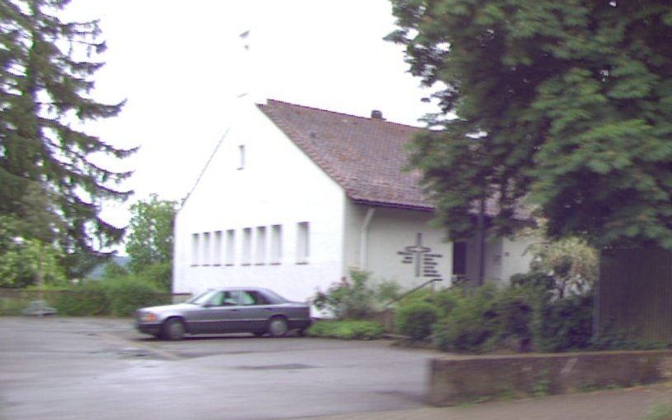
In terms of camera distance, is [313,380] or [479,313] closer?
[313,380]

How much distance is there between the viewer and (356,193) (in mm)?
24718

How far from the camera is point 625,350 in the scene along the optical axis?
11162 mm

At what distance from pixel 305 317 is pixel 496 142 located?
1080 cm

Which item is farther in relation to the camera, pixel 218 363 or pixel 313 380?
pixel 218 363

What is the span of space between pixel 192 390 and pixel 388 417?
334 centimetres

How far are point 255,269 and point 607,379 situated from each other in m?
20.7

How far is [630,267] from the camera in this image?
1385 cm

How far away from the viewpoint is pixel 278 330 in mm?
23551

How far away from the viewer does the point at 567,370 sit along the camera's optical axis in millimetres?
10602

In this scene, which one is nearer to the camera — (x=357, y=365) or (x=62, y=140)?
(x=357, y=365)

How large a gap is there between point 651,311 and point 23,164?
37420 mm

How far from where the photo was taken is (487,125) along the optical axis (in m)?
14.6

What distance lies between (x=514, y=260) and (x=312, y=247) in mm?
7141

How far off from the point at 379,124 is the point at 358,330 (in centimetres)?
1324

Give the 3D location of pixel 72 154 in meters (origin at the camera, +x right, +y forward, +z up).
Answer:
(-14.47, 50.74, 2.85)

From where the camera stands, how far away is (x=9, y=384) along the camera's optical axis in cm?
1193

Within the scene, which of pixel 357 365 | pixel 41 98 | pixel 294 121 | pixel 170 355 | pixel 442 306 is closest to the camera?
pixel 357 365

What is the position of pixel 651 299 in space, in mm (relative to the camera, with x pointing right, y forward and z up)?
(5405, 13354, -1447)

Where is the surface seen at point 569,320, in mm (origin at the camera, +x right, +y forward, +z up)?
(4338, 14696, -1943)

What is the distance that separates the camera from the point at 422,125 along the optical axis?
1544cm

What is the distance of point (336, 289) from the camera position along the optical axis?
24.0 m

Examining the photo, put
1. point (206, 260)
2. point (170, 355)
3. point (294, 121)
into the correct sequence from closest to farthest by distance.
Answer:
1. point (170, 355)
2. point (294, 121)
3. point (206, 260)
